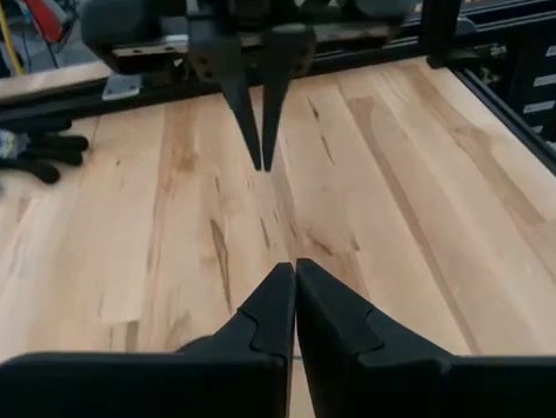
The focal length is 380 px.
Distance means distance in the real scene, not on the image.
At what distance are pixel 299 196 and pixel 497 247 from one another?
17.3 cm

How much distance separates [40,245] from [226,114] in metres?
0.26

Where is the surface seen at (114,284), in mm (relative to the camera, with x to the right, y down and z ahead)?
(-142, 65, 323)

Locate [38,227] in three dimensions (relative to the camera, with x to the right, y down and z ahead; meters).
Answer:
(-0.246, 0.019, 0.379)

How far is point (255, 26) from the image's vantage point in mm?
217

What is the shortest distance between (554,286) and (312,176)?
0.715 ft

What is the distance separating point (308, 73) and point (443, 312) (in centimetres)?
36.2

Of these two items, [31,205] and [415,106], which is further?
[415,106]

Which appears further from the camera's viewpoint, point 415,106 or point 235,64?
point 415,106

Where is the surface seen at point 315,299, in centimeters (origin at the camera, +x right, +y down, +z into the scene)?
(0.8, 1.9, 7.9)

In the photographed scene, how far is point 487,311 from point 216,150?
1.002 feet

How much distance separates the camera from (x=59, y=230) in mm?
373

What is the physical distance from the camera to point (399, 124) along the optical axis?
16.98 inches

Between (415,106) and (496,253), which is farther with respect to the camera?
(415,106)

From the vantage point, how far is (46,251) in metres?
0.35

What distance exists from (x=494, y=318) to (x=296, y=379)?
0.15 m

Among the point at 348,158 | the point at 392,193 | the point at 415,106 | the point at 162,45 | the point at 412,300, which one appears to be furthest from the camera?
the point at 415,106

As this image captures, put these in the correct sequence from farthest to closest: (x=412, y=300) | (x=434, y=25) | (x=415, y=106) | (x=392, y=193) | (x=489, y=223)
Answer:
(x=434, y=25)
(x=415, y=106)
(x=392, y=193)
(x=489, y=223)
(x=412, y=300)

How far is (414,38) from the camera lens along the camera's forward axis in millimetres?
526

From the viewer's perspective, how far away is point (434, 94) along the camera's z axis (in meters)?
0.46

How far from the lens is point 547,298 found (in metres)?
0.28

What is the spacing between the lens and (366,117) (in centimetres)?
44.7

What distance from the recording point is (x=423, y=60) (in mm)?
522
